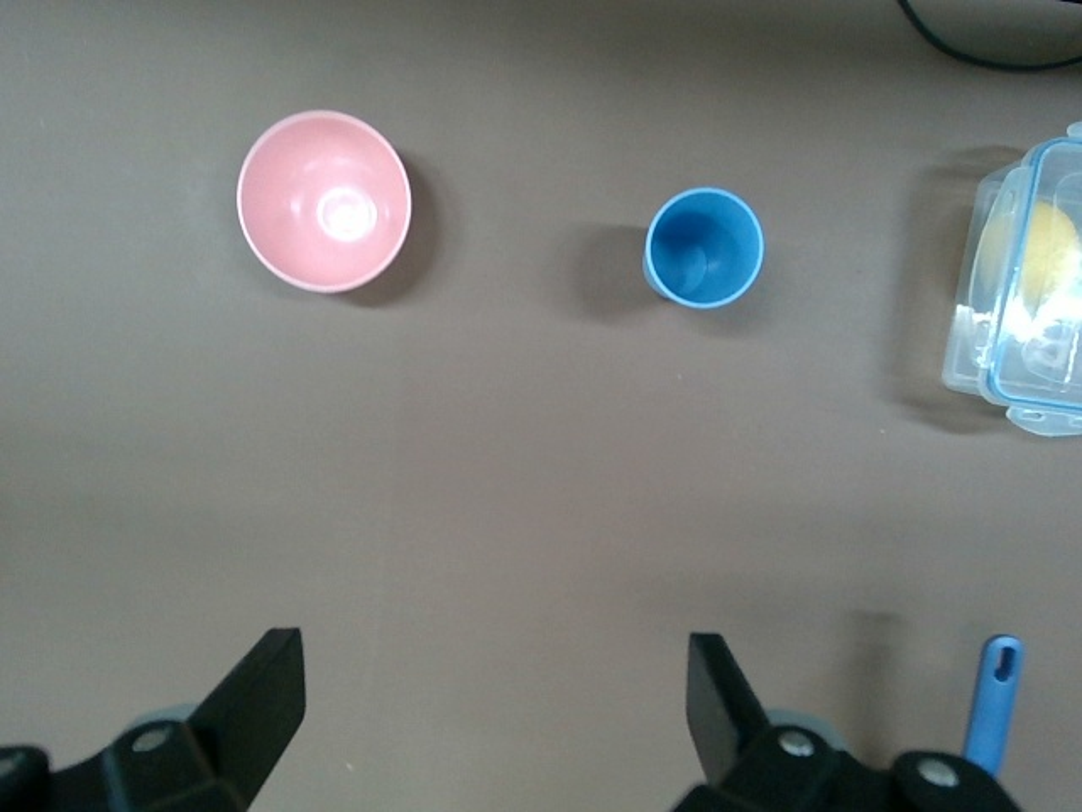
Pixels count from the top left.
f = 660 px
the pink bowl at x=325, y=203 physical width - 136 mm
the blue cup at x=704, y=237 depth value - 532 mm
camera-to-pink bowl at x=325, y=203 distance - 548 mm
